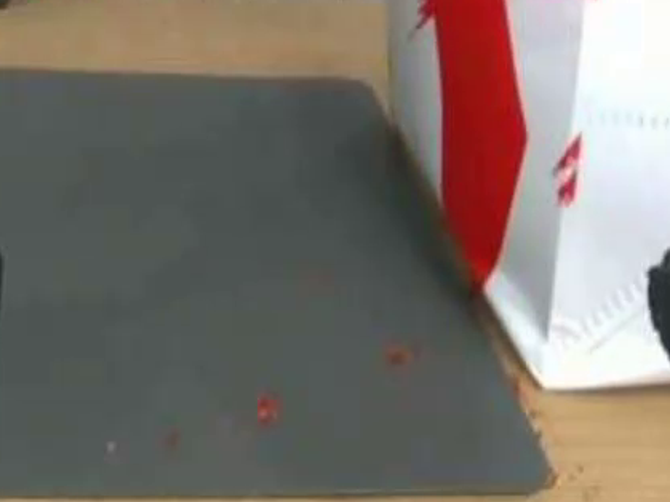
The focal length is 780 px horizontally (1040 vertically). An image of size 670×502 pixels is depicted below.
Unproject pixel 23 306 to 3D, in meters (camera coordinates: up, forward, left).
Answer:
(-0.019, 0.347, 0.145)

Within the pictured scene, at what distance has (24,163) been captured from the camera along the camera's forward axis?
464 mm

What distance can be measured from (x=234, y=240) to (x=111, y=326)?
0.294 feet

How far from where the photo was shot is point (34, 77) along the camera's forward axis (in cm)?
58.0

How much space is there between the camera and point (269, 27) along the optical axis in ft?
2.463

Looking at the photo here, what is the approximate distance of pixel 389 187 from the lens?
0.476 metres

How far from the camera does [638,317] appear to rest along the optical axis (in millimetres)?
310

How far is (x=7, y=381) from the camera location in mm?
302

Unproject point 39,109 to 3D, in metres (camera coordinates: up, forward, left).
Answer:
(0.076, 0.532, 0.211)

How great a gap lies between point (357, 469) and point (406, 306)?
0.339 ft

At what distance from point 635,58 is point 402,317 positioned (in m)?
0.134

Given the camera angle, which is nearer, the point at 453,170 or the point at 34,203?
the point at 453,170

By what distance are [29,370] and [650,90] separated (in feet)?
0.827

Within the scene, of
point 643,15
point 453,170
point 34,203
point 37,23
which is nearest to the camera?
point 643,15

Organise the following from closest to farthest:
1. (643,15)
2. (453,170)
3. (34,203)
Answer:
(643,15) → (453,170) → (34,203)

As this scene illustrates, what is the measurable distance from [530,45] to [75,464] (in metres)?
0.202

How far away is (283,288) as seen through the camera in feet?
1.237

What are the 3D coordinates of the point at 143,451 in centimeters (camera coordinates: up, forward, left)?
(-5.5, 27.8, 7.1)

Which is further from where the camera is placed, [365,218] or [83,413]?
[365,218]

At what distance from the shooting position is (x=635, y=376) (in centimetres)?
31.8

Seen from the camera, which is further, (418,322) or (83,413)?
(418,322)

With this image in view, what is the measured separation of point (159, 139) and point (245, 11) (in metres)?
0.314

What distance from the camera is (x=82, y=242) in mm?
397
